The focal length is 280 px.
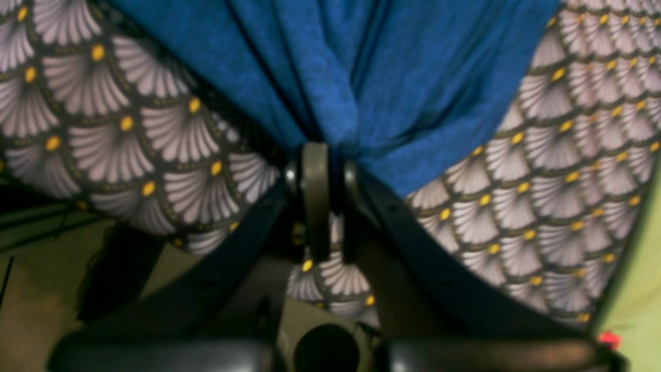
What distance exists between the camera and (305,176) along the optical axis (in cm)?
9.6

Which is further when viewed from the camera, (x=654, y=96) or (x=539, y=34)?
(x=654, y=96)

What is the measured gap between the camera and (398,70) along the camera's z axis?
12.6cm

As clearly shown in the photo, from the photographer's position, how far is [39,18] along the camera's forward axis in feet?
0.348

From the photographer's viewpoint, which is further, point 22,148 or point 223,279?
point 22,148

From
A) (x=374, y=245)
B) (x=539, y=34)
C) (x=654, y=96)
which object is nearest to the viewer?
(x=374, y=245)

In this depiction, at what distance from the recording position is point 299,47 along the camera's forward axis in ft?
0.359

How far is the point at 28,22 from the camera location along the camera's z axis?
10.5 cm

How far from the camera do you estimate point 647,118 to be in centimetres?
18.0

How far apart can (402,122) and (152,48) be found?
0.363ft

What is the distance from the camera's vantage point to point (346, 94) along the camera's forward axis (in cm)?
11.5

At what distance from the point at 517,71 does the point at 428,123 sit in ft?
0.184

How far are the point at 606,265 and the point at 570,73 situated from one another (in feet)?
0.405

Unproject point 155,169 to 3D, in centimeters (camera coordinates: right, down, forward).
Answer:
(-7.4, -0.7, 11.9)

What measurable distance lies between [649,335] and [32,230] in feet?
1.973

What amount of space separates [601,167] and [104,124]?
0.877 ft

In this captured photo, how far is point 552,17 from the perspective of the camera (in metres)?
0.154

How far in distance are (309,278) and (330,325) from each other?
906mm

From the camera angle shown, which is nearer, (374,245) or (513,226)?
(374,245)

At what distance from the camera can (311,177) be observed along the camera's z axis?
3.76 inches

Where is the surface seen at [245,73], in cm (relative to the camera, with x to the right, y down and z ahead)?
(-3.4, -4.5, 11.2)

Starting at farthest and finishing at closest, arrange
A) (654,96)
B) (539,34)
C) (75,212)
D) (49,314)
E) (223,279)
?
(49,314) > (75,212) > (654,96) > (539,34) > (223,279)

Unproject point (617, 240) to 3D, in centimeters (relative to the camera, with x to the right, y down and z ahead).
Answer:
(18.5, 3.5, 18.0)
